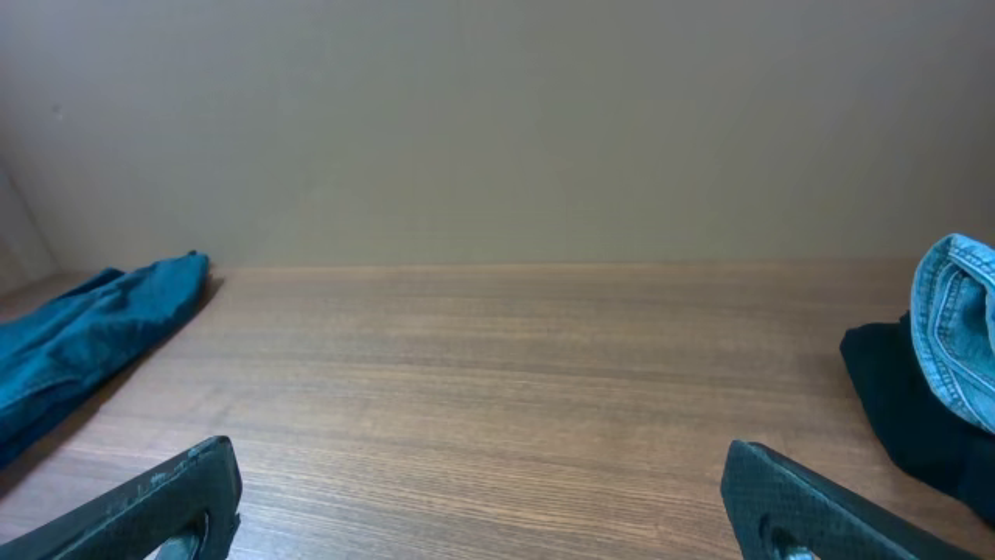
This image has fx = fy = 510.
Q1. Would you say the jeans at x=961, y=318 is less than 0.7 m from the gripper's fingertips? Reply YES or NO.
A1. YES

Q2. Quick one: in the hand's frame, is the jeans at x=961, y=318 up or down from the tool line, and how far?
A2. down by 0.068 m

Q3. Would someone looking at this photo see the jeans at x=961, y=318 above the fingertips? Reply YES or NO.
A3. YES

